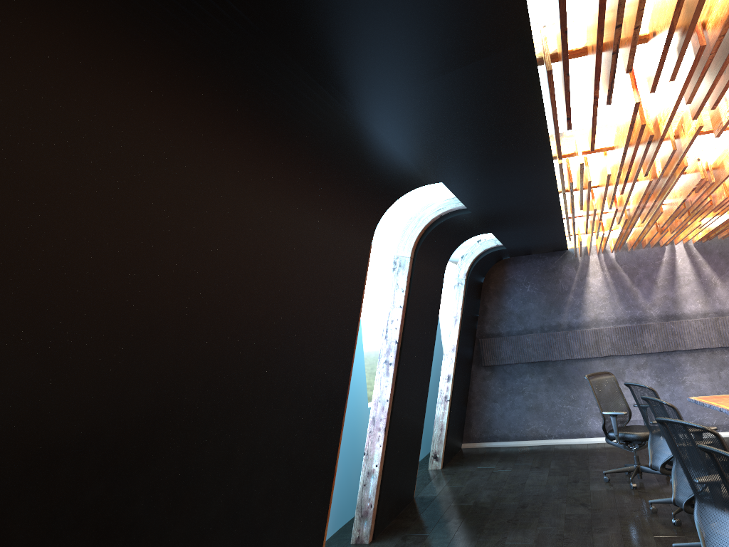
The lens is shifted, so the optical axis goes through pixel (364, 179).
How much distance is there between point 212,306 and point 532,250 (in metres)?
7.87

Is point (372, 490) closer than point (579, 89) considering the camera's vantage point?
No

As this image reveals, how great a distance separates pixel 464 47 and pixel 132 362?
1.92 meters

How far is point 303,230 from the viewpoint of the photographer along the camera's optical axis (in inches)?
153

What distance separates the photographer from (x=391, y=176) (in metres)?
4.59

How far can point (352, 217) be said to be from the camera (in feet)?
15.1

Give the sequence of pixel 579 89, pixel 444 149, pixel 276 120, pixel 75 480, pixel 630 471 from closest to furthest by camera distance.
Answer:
pixel 75 480 < pixel 276 120 < pixel 444 149 < pixel 579 89 < pixel 630 471

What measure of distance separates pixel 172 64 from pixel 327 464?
11.3 ft

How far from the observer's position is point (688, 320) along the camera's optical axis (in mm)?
9809

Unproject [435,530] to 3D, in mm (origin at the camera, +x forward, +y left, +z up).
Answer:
(6150, -698, -3450)

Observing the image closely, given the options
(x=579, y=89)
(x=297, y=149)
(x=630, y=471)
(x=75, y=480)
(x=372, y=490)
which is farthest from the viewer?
(x=630, y=471)

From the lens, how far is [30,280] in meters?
2.02

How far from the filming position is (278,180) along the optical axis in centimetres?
347

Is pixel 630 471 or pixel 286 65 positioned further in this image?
pixel 630 471

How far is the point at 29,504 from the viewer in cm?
209

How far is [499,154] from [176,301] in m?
2.53

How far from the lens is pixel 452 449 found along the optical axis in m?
9.64

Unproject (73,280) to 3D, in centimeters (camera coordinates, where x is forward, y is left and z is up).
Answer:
(218, 102, -35)

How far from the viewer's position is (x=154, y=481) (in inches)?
107

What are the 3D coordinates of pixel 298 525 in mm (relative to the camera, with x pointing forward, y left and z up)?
(4251, 448, -2351)

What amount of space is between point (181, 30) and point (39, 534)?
5.99 ft

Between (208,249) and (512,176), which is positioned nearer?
(208,249)

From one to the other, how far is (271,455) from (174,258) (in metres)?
1.71
